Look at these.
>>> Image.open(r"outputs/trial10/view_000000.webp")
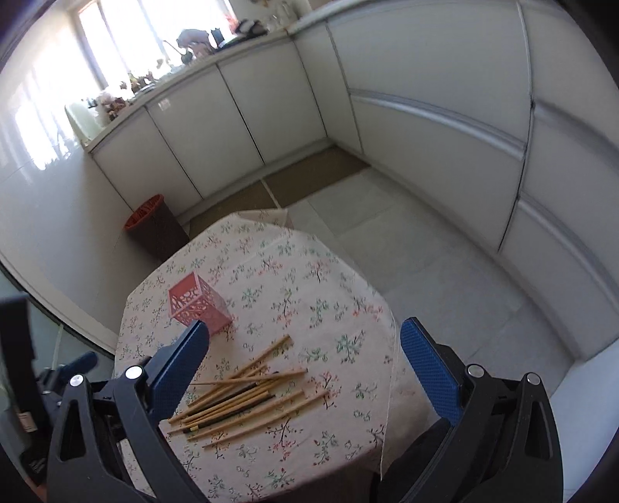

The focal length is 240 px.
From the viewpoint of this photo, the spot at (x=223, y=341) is 0.41m away.
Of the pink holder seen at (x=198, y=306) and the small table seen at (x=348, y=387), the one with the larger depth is the pink holder.
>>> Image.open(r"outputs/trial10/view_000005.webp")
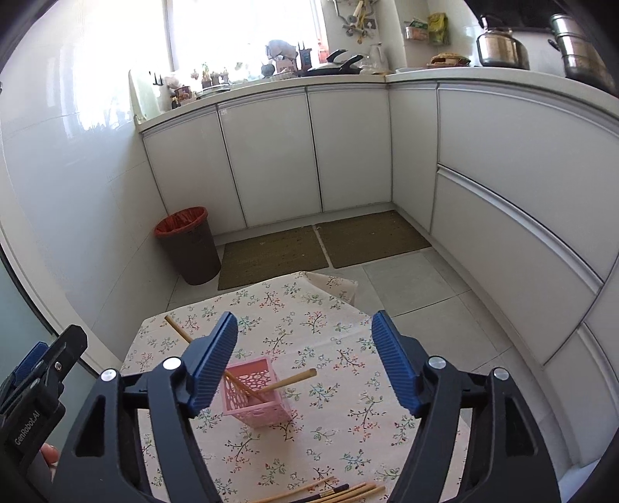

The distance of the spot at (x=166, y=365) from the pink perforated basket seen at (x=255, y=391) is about 0.27m.
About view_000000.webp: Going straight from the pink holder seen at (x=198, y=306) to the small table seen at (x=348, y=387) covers 0.27m.
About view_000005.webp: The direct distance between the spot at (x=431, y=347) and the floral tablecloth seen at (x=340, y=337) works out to 0.40m.
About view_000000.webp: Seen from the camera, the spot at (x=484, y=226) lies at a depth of 0.52m.
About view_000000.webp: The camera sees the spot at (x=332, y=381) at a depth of 0.30m.
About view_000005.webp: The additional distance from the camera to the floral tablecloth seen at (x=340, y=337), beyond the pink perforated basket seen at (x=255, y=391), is 0.13m.
